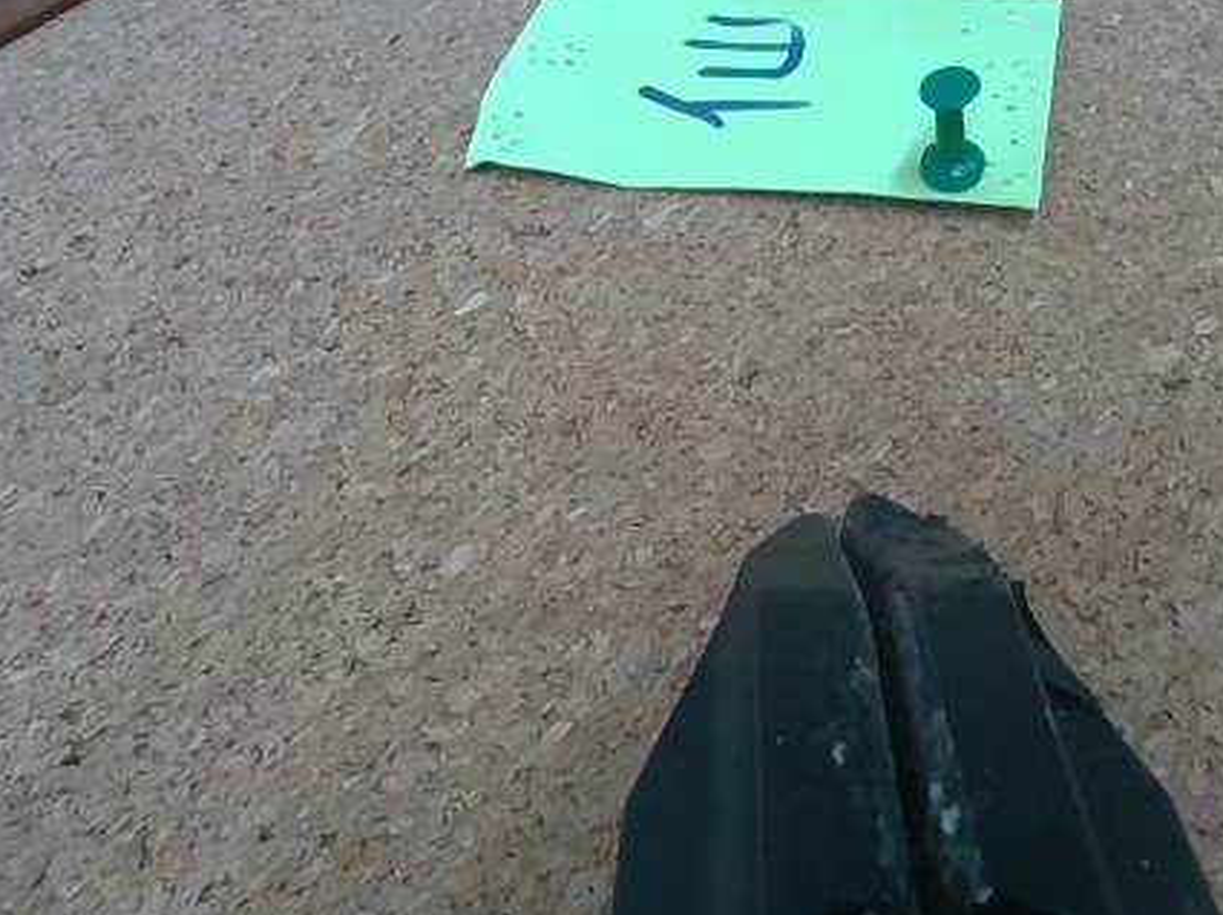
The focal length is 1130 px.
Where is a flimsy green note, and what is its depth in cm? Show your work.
Pixel: (700, 84)
Endpoints: (496, 66), (1053, 104)
Span in pixels = √((1053 − 496)² + (104 − 66)²) = 558 px
Real span ≈ 7.9 cm
Depth = focal length × real span / span in pixels = 1130 × 7.9 / 558 = 16.0 cm
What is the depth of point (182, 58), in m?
0.168
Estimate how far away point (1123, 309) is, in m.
0.126
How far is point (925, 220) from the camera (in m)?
0.137
